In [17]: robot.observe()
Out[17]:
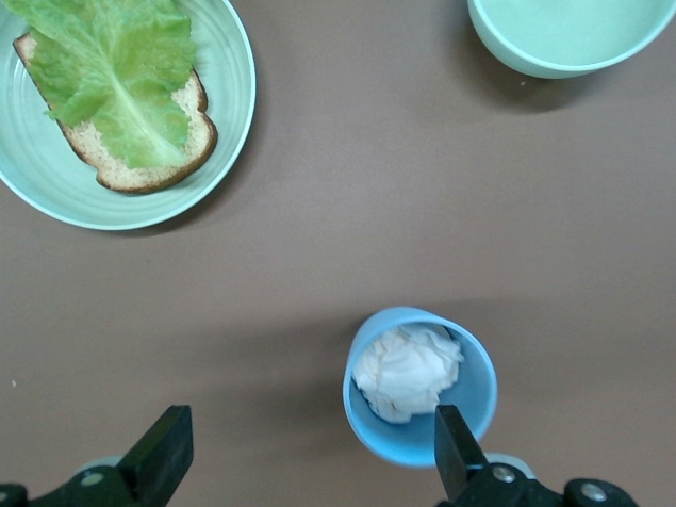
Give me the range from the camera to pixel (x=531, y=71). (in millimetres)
271 mm
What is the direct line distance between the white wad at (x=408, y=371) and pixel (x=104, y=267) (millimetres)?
236 mm
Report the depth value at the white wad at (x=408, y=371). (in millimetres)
254 mm
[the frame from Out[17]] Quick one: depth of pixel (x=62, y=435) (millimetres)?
313 mm
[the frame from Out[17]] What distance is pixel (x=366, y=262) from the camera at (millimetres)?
311 mm
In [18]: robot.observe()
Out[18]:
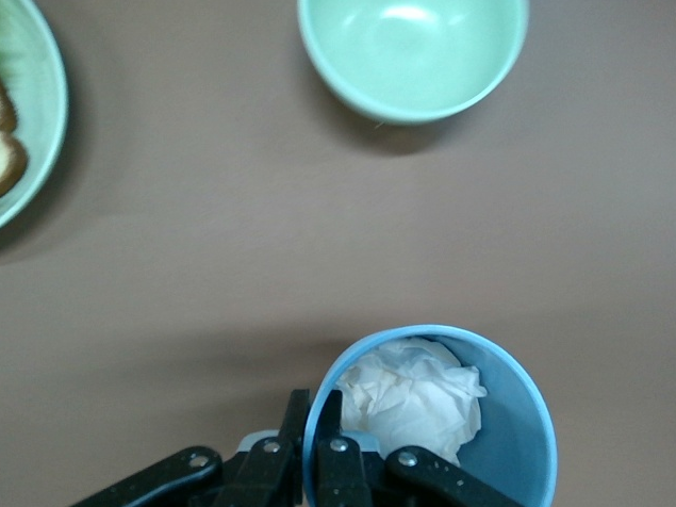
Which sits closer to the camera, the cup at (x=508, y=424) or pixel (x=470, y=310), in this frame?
the cup at (x=508, y=424)
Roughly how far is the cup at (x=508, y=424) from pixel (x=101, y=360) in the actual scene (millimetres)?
249 mm
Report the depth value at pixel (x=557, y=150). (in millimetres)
305 mm
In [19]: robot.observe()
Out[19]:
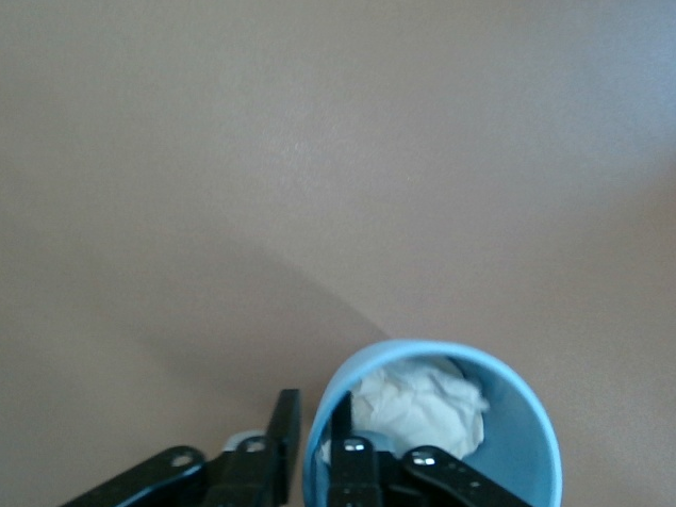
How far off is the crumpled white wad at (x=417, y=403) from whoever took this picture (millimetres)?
161 mm
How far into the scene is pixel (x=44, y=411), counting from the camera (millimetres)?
211 mm
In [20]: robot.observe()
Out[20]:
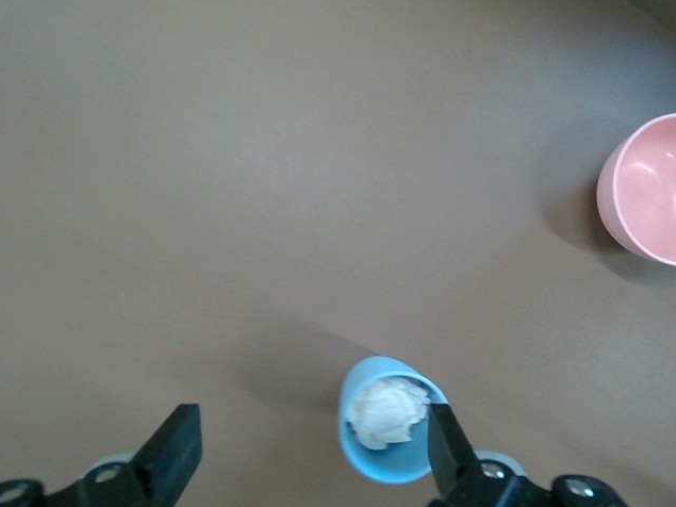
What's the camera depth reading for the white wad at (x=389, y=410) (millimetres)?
311 mm
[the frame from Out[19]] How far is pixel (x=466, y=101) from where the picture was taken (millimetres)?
232 mm
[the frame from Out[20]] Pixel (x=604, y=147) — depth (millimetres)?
403 mm
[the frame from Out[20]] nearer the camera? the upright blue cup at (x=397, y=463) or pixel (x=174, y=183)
the upright blue cup at (x=397, y=463)
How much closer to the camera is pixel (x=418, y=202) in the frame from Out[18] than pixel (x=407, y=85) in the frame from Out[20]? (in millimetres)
99 mm
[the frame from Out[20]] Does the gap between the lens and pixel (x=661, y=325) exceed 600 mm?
no
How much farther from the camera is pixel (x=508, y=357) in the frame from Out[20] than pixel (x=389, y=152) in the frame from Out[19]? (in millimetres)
164 mm
